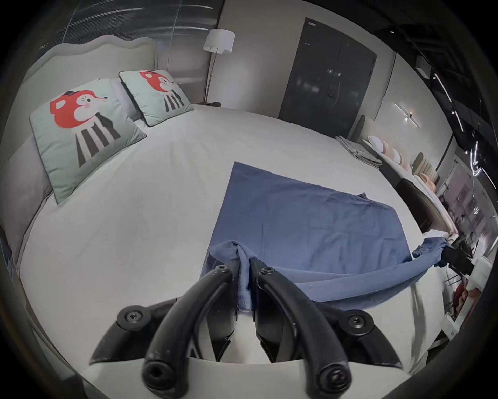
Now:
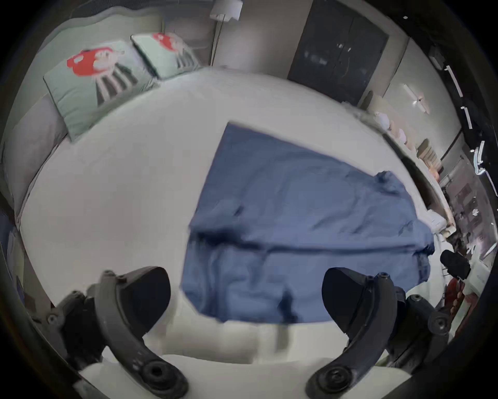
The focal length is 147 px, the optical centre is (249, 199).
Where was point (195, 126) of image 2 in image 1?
[176, 215]
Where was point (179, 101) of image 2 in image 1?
[162, 166]
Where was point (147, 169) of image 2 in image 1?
[131, 278]
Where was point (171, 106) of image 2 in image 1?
[152, 174]
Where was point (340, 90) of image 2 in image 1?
[333, 117]
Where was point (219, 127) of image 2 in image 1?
[202, 216]
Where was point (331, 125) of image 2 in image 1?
[329, 178]
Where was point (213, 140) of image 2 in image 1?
[195, 239]
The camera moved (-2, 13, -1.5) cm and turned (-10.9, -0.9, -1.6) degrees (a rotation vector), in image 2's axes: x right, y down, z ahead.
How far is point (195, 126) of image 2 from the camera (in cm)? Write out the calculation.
Match in image 1: (176, 215)
Lens distortion: too large to triangulate
Estimated depth ≈ 27.2 cm
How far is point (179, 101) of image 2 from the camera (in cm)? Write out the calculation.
Match in image 1: (162, 166)
Lens distortion: too large to triangulate
Estimated depth ≈ 34.2 cm
